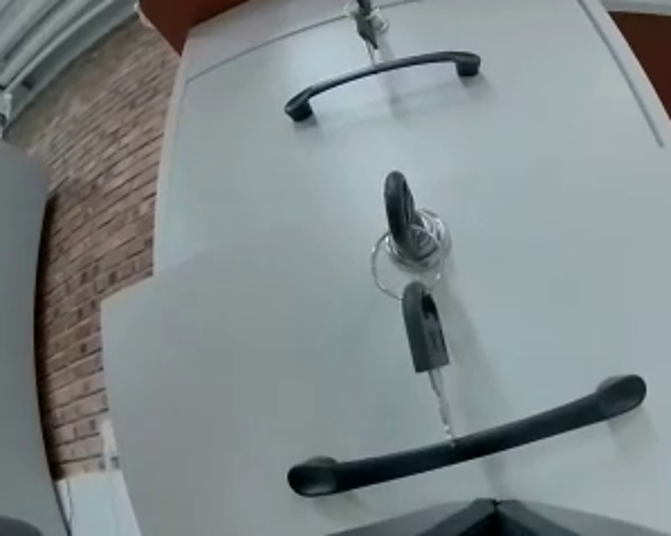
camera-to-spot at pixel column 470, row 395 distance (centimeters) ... 10
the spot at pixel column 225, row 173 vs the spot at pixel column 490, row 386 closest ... spot at pixel column 490, row 386
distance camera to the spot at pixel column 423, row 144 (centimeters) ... 18
